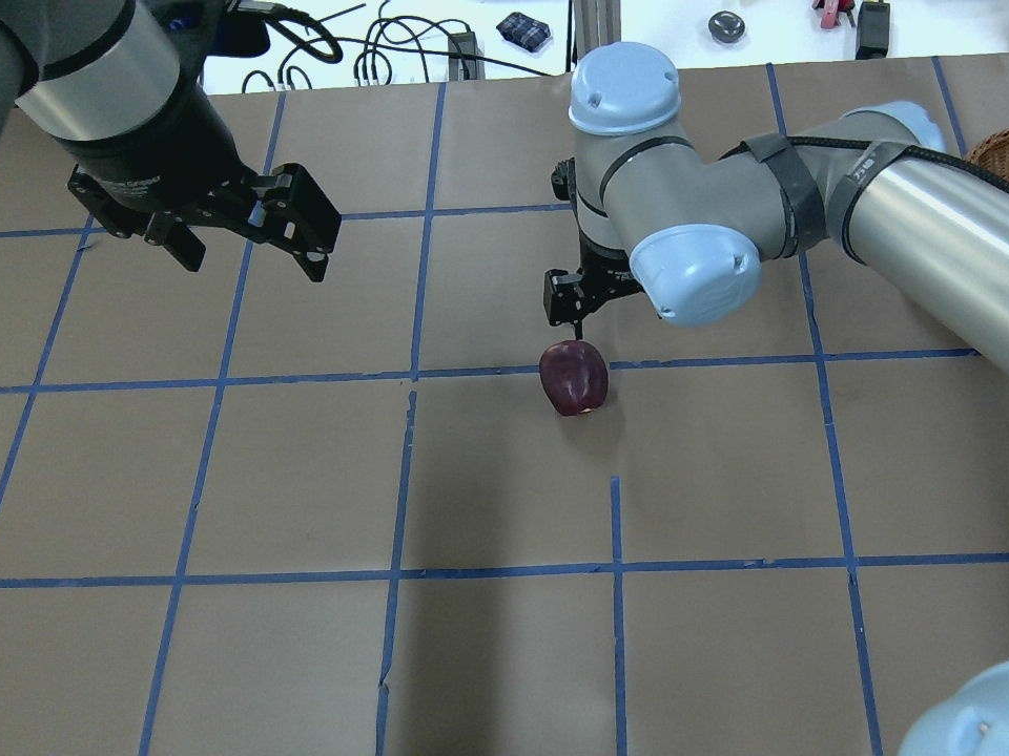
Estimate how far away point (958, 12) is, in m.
1.206
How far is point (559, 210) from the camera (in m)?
0.983
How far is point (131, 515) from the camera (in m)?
0.838
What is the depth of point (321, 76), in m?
1.217
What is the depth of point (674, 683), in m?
0.734
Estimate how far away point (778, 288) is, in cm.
91.3
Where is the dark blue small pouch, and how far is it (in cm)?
(524, 32), 120.9 cm
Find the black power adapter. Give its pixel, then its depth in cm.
(871, 37), 115.4 cm
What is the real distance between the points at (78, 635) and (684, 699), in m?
0.646
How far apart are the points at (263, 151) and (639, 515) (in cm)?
74.9
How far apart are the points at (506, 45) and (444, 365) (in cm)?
63.1
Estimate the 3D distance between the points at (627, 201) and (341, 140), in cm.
72.2
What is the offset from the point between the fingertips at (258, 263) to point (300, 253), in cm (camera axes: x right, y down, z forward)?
4.8, 0.1, -4.5
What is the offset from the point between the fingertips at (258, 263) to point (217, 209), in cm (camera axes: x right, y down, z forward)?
1.7, -1.8, -8.9
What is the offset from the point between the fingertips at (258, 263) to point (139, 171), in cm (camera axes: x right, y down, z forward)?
0.8, -2.4, -14.9
